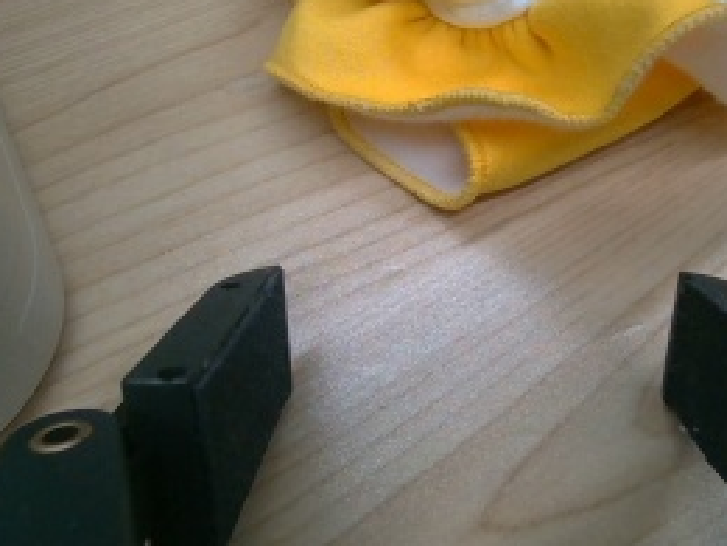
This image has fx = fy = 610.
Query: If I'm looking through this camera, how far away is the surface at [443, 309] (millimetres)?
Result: 112 millimetres
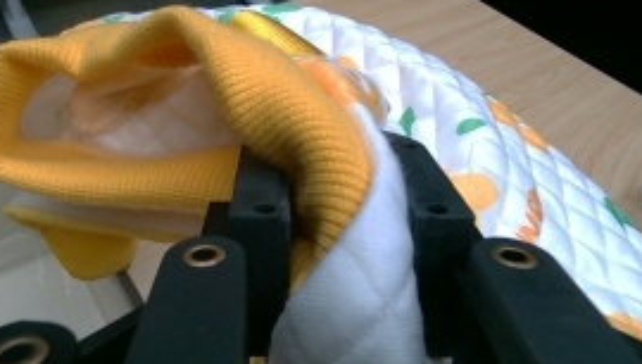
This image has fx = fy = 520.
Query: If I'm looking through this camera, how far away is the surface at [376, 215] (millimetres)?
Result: 80 millimetres
